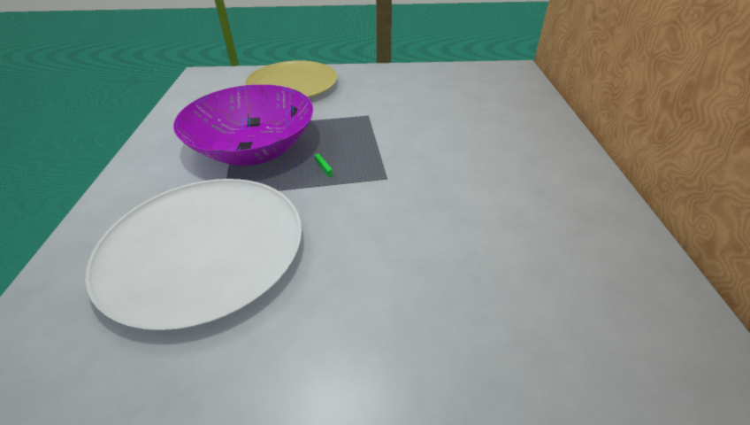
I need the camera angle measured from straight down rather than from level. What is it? roughly 48°
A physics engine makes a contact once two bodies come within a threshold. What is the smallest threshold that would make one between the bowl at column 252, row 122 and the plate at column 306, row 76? roughly 4 cm
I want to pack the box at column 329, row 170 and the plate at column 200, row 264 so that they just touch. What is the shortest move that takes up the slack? roughly 9 cm
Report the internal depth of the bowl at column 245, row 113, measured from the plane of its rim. roughly 6 cm
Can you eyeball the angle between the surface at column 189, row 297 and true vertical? roughly 90°
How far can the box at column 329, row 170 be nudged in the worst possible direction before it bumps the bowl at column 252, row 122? roughly 4 cm
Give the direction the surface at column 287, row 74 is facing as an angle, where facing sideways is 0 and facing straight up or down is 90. roughly 89°
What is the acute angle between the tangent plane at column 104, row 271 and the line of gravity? roughly 68°
